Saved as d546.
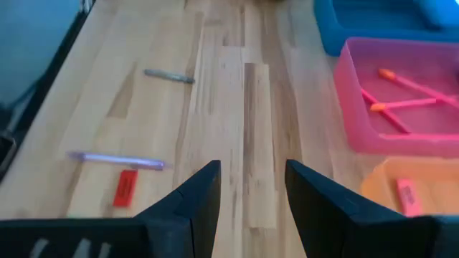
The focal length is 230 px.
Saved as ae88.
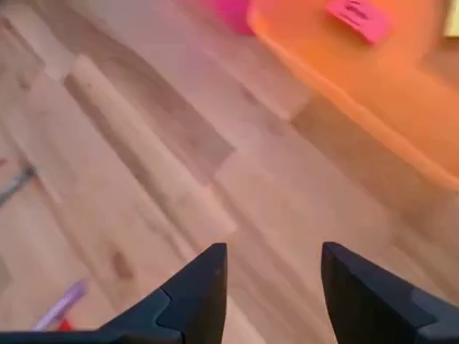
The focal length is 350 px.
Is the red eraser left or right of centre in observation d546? Left
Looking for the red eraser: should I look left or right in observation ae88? Right
